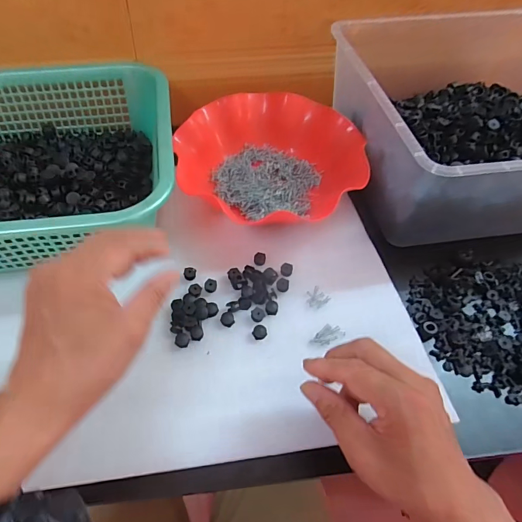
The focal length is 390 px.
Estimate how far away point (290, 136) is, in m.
0.464
